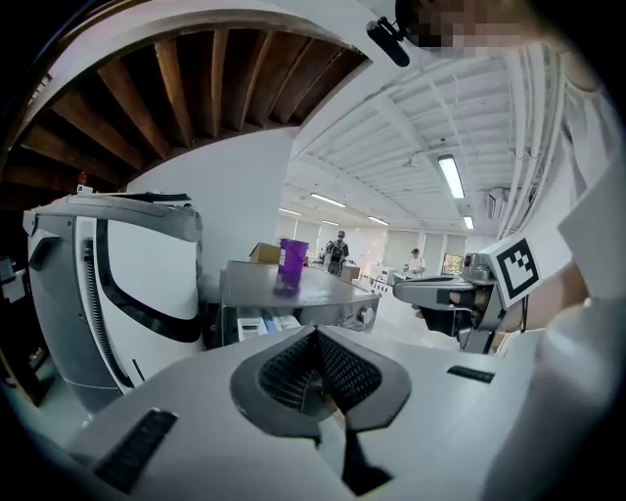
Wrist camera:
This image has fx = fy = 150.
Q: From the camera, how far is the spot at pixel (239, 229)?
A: It's 154.0cm away.
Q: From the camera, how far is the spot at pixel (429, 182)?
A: It's 215.9cm away.
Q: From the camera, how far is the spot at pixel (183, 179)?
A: It's 110.9cm away.
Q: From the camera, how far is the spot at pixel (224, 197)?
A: It's 138.0cm away.
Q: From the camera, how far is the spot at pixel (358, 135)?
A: It's 168.5cm away.
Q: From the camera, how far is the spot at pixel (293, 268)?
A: It's 77.9cm away.
